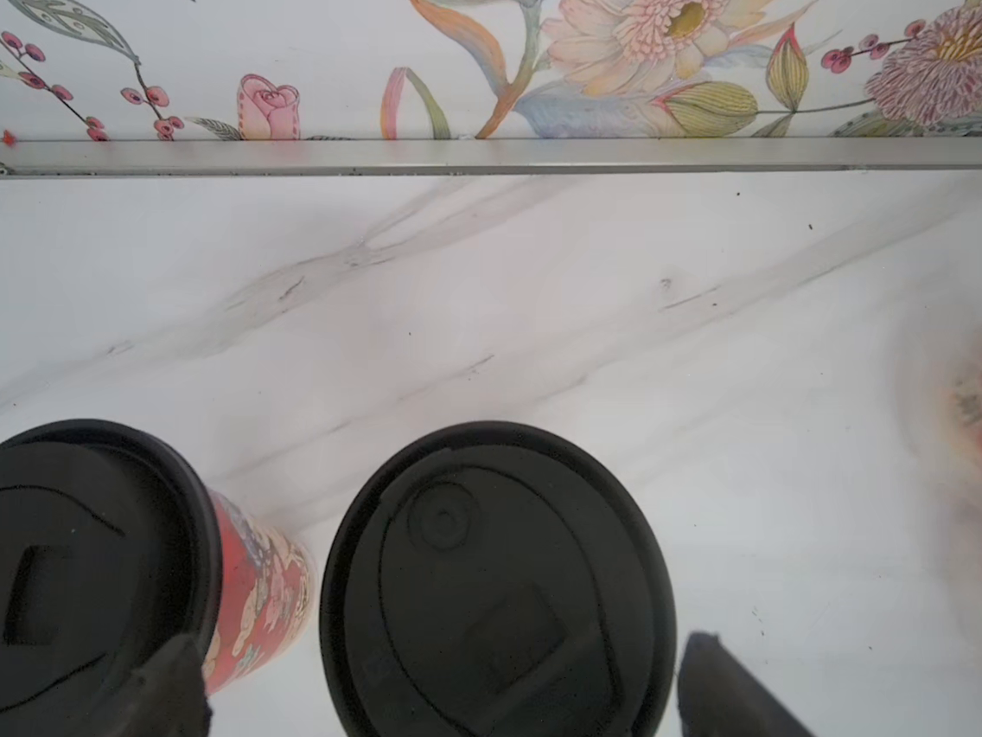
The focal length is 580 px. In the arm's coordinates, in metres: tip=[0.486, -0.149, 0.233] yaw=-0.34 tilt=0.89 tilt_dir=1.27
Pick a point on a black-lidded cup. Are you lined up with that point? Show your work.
Black-lidded cup: pixel (496, 626)
Spot straight below the gripper: (453, 653)
Gap right in the image ≈ 0.011 m
Gap up in the image ≈ 0.006 m
Image right, in the arm's axes = (cos(yaw), sin(yaw)) = (cos(-0.34), sin(-0.34)) = (0.943, -0.333)
Image up, in the arm's axes = (-sin(yaw), cos(yaw)) = (0.333, 0.943)
Move = gap right × image right + gap up × image up = 0.011 × (0.943, -0.333) + 0.006 × (0.333, 0.943) = (0.012, 0.002) m
Goal = tip + move = (0.486, -0.149) + (0.012, 0.002) = (0.498, -0.147) m
Distance to move = √(0.012² + 0.002²) = 0.012 m
Lined up (within 0.02 m)? 0.012 < 0.02, so yes
